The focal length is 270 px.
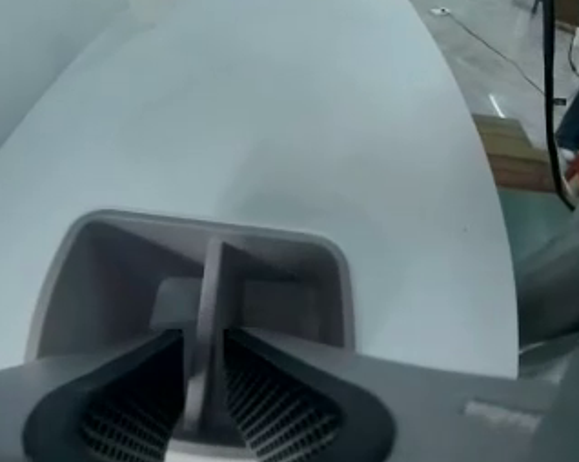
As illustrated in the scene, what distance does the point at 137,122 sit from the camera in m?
0.26

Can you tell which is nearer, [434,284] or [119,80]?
[434,284]

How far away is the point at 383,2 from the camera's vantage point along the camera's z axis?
0.35 meters

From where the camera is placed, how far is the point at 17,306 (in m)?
0.17

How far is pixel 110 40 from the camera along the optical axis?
384 millimetres

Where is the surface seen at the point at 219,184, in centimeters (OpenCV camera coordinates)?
(-5.5, -3.7, 21.6)

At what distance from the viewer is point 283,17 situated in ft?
1.13

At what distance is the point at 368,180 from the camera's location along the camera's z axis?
0.716 feet

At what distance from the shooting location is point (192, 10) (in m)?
0.41

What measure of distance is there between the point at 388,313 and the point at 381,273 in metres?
0.03

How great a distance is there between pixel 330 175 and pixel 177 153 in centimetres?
13.8

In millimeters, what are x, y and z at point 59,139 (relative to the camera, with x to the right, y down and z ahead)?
(-295, -118, 261)

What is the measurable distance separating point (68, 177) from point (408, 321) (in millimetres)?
335

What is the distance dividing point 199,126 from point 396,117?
0.604 ft

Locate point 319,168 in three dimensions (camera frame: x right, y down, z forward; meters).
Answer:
(0.025, -0.049, 0.221)

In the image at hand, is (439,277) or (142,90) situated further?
(142,90)

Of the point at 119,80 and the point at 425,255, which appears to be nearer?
the point at 425,255

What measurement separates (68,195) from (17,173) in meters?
0.13

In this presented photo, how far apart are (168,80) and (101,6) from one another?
0.63m

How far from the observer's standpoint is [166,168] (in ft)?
0.75

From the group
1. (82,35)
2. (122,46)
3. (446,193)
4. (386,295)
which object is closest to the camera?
(386,295)

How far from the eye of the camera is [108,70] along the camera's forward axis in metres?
0.33

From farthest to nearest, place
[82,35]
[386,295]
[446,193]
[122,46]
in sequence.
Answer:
[82,35] → [122,46] → [446,193] → [386,295]
